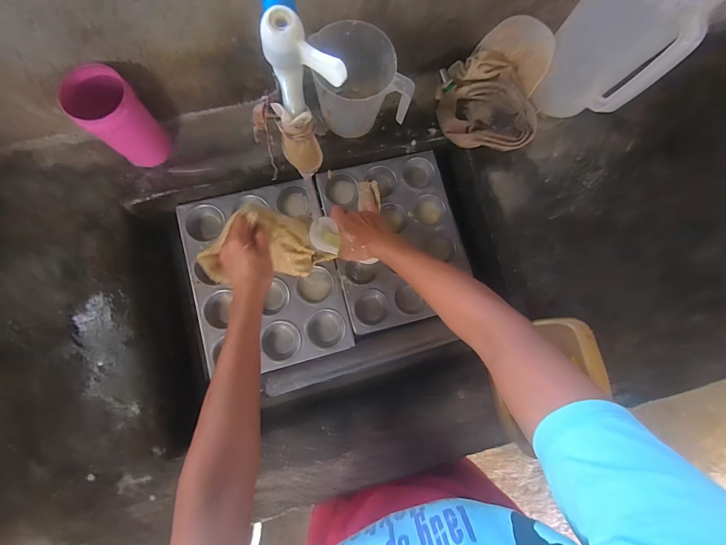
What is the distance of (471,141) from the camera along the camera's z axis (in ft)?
1.994

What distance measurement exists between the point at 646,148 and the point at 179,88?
34.18 inches

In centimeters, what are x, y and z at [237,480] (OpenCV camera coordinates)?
(-12.7, 21.0, 33.1)

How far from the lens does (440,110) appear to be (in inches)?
24.44

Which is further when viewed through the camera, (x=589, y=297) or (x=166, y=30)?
(x=589, y=297)

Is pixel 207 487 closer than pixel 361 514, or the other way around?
pixel 207 487

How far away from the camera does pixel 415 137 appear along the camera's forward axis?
0.620 m

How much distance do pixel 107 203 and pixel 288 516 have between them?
3.849 feet

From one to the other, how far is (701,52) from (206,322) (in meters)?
1.148

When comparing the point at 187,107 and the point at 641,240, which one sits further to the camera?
the point at 641,240

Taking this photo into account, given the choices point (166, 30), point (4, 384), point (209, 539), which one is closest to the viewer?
point (209, 539)

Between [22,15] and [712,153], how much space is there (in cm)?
114.8

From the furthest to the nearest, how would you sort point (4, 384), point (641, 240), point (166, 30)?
point (641, 240), point (4, 384), point (166, 30)

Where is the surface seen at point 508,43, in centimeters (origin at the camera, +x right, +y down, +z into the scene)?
(26.3, -41.3, 59.3)

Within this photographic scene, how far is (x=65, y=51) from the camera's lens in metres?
0.421

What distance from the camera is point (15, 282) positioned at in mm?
538

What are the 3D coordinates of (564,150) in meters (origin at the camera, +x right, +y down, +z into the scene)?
(0.392, -0.236, 0.638)

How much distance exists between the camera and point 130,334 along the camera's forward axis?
54.0 cm

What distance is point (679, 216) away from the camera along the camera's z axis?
634mm

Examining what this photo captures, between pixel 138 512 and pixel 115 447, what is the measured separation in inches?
4.13

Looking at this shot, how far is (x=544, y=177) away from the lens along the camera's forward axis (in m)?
0.630

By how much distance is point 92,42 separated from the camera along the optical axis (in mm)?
422

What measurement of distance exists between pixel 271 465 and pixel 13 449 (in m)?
0.396
